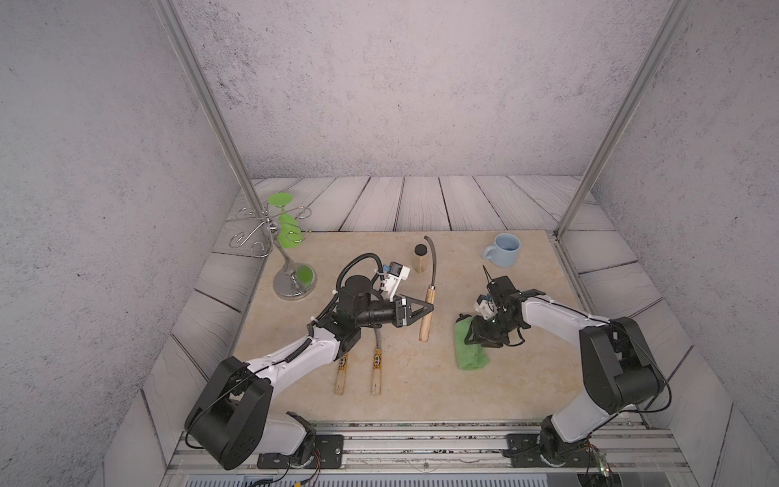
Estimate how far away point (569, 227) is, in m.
1.216
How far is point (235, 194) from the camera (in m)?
1.046
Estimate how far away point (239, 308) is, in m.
1.047
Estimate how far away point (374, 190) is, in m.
1.120
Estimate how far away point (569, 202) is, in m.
1.155
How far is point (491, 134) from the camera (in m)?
0.968
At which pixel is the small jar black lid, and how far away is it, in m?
(419, 253), 1.051 m
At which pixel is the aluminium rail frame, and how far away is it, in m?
(395, 451), 0.757 m
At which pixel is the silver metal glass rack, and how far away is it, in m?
(292, 281), 1.070 m
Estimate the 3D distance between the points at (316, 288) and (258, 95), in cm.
61.7
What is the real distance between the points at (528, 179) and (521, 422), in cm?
78.1
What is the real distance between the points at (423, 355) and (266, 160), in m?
0.814
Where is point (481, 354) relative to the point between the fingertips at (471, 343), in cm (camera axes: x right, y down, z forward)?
2.5, 2.6, -2.1
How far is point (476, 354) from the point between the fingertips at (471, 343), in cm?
5.6
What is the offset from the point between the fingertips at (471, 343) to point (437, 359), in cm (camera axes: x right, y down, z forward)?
-9.8, 4.7, -0.1
